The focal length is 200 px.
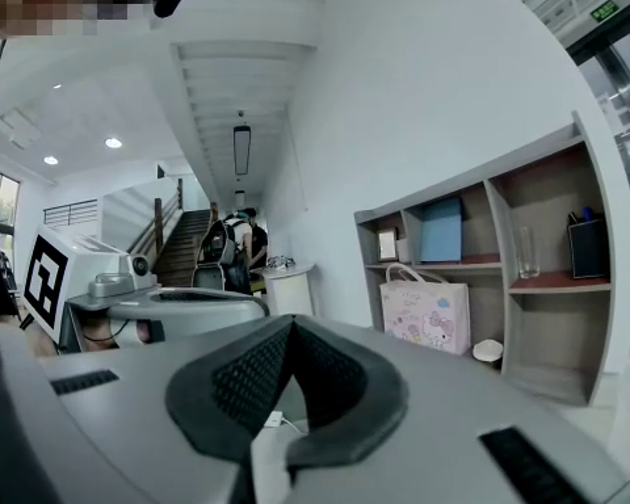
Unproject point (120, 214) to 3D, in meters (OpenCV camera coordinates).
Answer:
(-3.249, -0.496, 2.380)

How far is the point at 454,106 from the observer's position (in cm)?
47.8

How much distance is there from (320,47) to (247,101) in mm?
1053

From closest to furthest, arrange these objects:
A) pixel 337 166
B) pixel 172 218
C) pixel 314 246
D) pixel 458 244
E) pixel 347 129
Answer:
pixel 458 244
pixel 347 129
pixel 337 166
pixel 314 246
pixel 172 218

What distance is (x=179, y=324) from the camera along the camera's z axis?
95 mm

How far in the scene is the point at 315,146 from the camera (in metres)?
1.531

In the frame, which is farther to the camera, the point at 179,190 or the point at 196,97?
the point at 179,190

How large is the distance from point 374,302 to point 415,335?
10.78 inches

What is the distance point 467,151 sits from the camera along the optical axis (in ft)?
1.641

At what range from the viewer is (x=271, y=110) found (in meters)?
1.957

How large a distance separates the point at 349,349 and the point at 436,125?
0.813 meters

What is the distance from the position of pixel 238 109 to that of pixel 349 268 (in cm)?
209.8

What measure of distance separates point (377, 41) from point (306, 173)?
1305mm

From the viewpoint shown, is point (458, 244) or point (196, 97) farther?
point (196, 97)

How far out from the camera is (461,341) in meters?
0.587

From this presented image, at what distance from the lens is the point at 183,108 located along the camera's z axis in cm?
131.3

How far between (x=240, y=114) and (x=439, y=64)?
220.9cm

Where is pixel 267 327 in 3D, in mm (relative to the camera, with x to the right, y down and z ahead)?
(-24, 40, 100)

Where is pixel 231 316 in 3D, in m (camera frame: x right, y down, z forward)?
(-0.049, 0.040, 0.112)

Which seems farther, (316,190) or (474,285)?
(316,190)

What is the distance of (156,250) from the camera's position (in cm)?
380.0

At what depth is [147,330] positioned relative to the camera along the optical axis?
9.5cm

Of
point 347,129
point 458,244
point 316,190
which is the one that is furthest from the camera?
point 316,190
